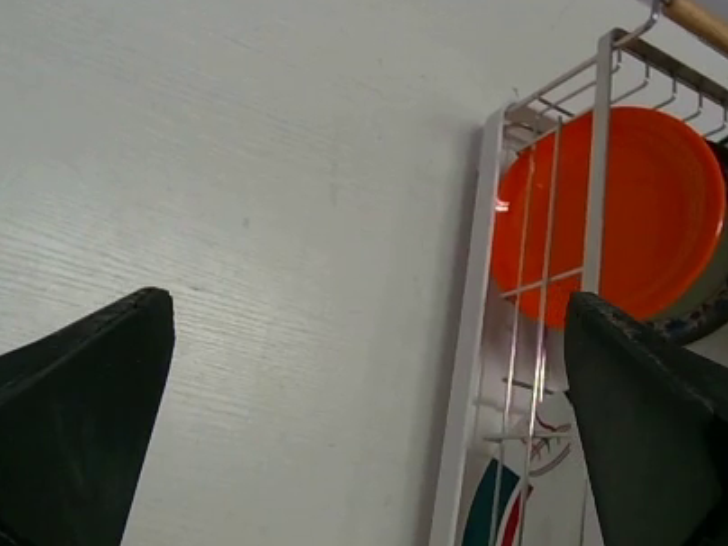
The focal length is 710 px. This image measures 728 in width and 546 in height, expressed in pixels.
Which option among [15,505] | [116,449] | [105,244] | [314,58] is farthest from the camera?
[314,58]

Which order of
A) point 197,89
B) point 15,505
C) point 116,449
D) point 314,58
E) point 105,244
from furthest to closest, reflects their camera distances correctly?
point 314,58 → point 197,89 → point 105,244 → point 116,449 → point 15,505

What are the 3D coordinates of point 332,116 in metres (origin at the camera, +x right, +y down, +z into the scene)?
(-0.022, -0.108, 0.480)

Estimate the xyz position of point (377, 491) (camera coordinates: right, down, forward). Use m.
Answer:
(0.008, 0.133, 0.441)

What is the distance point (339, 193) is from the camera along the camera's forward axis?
47.1 centimetres

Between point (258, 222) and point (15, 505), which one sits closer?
point (15, 505)

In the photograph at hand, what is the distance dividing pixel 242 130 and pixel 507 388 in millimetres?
243

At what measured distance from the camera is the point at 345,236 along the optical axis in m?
0.466

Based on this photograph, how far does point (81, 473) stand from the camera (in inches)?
4.38

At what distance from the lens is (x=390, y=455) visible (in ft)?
1.476

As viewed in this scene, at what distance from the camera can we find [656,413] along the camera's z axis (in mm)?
96

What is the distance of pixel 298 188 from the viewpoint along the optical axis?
45.8 centimetres

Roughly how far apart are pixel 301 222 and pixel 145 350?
321mm

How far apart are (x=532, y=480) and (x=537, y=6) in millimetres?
391

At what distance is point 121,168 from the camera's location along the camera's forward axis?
40.3 cm

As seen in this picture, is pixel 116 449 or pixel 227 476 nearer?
pixel 116 449

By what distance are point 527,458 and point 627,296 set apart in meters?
0.123

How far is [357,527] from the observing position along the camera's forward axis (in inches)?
16.94

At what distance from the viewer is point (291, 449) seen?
0.421m

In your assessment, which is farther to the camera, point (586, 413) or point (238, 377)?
point (238, 377)

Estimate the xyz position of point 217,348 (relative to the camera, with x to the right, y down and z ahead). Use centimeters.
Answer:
(-8.4, 4.3, 41.2)

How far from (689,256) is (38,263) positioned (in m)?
0.354

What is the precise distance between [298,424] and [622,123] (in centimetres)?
27.6
